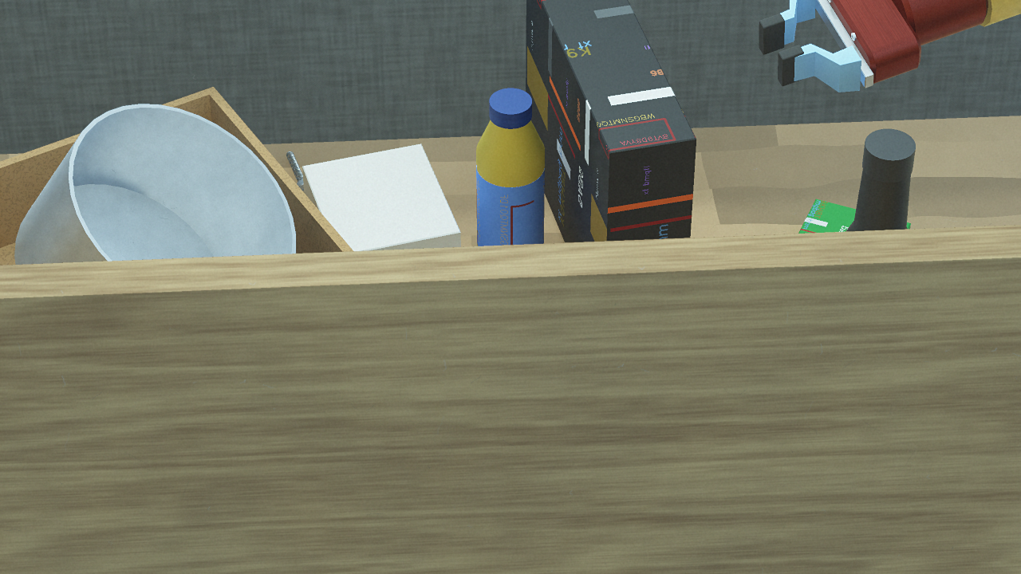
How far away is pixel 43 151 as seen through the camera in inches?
74.62

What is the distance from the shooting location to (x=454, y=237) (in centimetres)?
187.2

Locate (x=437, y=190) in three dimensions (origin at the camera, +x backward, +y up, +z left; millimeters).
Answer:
(-1904, 71, 53)

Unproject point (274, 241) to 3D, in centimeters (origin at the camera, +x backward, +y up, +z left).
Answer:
(-182.2, 3.1, 16.5)

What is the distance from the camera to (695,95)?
2.308 metres

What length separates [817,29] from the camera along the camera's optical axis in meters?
2.267

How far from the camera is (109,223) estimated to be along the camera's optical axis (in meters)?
1.842

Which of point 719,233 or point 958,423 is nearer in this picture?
point 958,423

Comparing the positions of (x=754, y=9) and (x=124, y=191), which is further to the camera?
(x=754, y=9)

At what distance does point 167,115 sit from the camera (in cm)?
180.9

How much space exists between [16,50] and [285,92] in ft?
0.764

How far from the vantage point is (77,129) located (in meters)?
2.291

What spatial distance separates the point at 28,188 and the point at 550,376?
91.0 centimetres

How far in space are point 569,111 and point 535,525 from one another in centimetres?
73.9

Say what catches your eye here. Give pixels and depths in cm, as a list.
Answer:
- bottle (510, 174): 184.0 cm
- box (607, 124): 176.8 cm

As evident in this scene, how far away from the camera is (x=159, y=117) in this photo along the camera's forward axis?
71.23 inches

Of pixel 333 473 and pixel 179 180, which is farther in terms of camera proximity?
pixel 179 180

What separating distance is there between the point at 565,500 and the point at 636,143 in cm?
65.3
